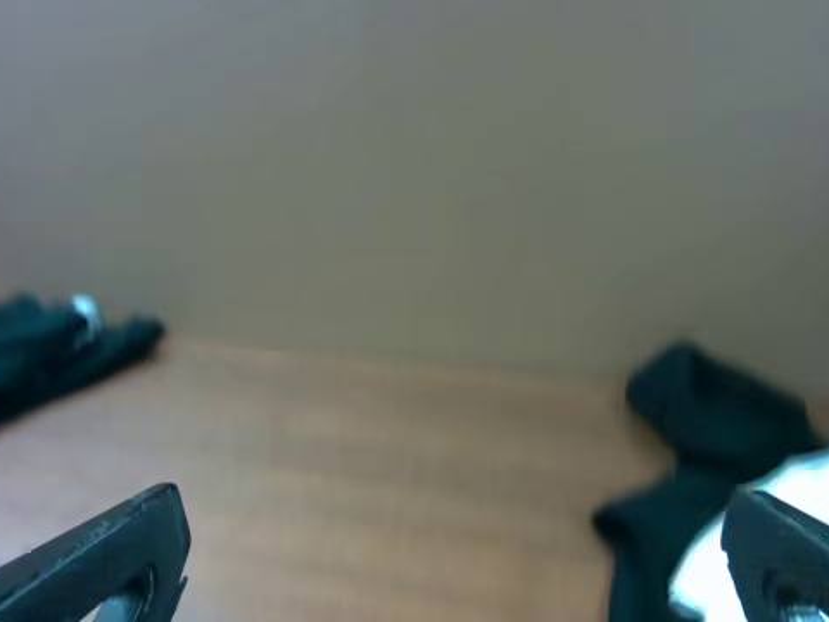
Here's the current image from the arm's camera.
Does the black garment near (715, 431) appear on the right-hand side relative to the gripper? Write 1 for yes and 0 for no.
1

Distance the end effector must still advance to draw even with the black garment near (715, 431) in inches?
The approach depth from the fingertips to the black garment near (715, 431) is about 12.3 inches.

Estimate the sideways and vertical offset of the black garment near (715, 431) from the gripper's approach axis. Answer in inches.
The sideways and vertical offset from the gripper's axis to the black garment near (715, 431) is 8.1 inches to the right and 8.5 inches down.

